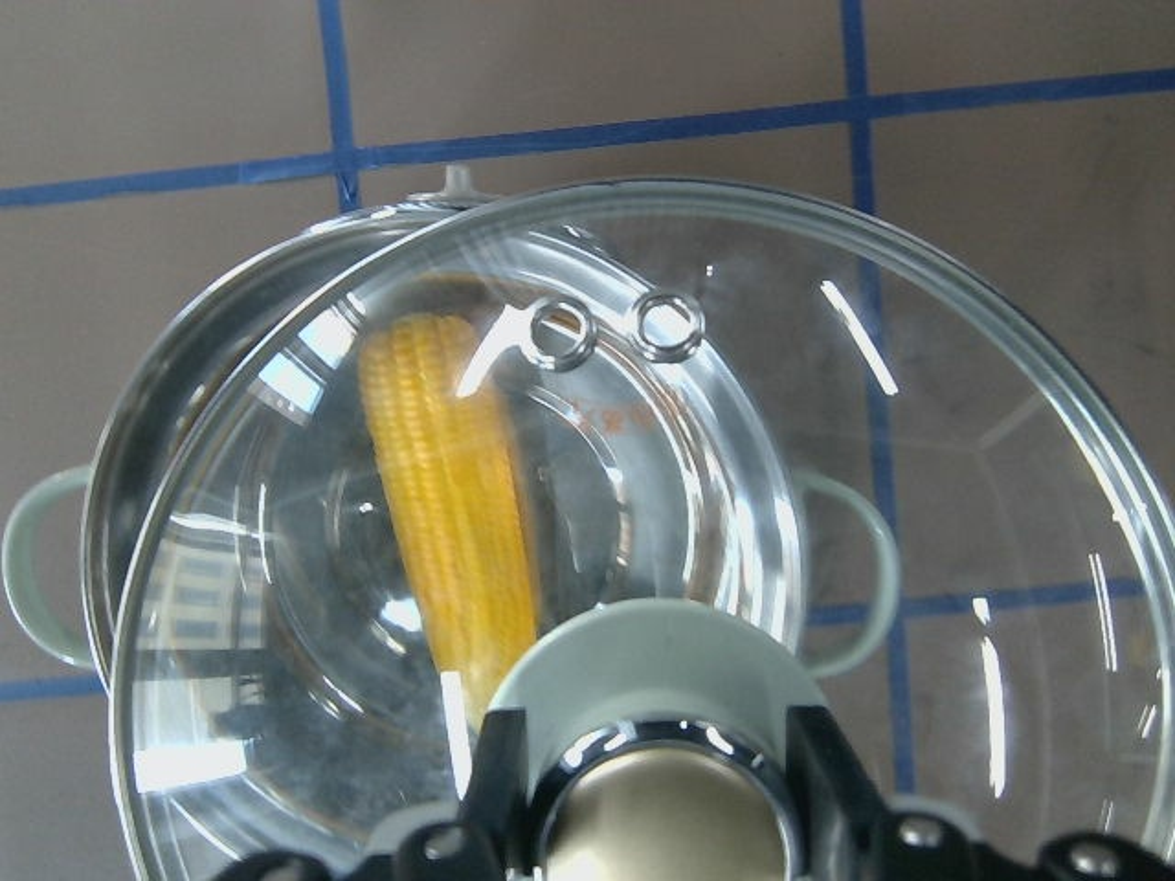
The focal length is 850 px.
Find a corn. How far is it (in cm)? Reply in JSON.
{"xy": [447, 454], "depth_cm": 26.5}
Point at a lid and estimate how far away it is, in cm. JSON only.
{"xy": [737, 399], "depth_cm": 26.3}
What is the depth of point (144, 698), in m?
0.21
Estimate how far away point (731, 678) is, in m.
0.15
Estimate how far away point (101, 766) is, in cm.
44.0
